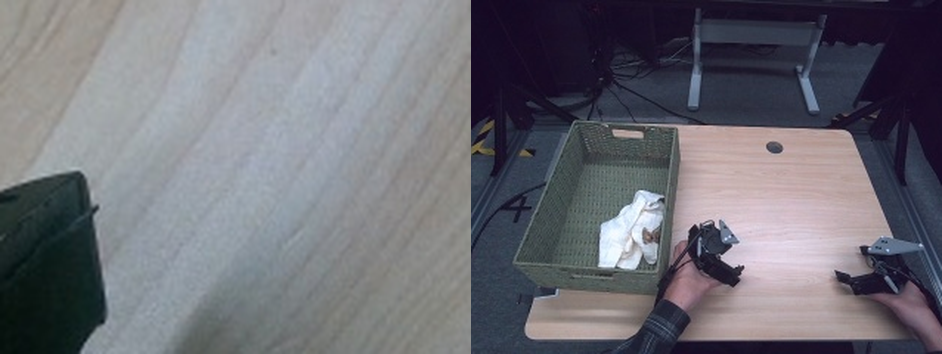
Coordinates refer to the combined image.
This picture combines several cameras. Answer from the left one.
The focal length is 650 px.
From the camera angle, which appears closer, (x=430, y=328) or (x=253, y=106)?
(x=430, y=328)

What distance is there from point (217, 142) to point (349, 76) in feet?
0.093

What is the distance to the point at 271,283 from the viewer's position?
0.113m

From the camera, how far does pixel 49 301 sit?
0.271 feet

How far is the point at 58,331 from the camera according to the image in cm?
8.4

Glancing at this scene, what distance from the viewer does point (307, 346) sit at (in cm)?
10.8

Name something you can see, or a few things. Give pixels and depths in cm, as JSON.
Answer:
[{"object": "bare counter", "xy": [376, 145], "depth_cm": 11.9}]

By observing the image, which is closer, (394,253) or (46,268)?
(46,268)

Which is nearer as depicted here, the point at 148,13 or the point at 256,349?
the point at 256,349

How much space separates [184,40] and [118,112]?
0.065 feet

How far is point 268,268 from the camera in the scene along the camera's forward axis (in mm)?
115

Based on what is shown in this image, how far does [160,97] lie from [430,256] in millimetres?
61

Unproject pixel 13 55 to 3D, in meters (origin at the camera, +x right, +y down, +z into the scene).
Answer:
(-0.044, -0.024, 0.145)

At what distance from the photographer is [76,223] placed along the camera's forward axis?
0.089m

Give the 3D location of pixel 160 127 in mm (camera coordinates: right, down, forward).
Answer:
(-13, -9, 131)

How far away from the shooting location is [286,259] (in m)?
0.114

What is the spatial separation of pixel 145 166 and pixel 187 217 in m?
0.014

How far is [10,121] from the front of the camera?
138 mm
